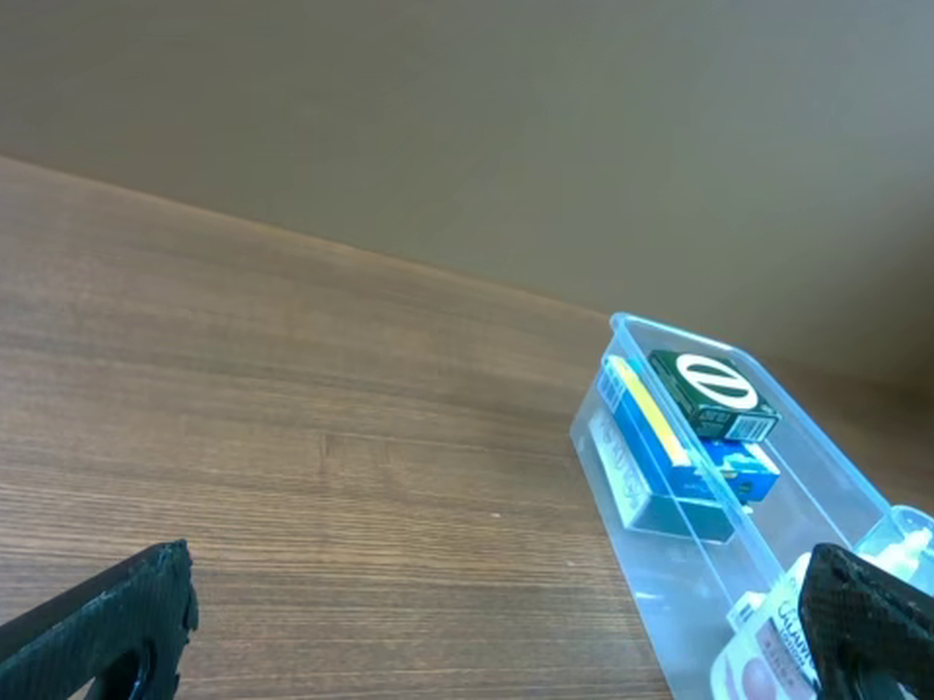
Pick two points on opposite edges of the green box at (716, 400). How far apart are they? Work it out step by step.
True size ≈ 7.4 cm
Opposite edges: (674, 352), (752, 441)
Size in pixels = √((752 − 674)² + (441 − 352)²) = 118 px
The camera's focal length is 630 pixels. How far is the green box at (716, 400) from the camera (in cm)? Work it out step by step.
Distance = focal length × true size / size in pixels = 630 × 7.4 / 118 = 39.5 cm
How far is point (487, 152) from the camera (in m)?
0.582
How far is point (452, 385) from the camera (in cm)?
47.1
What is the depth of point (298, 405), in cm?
38.6
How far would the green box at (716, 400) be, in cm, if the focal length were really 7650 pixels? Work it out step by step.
Distance = focal length × true size / size in pixels = 7650 × 7.4 / 118 = 479.7 cm
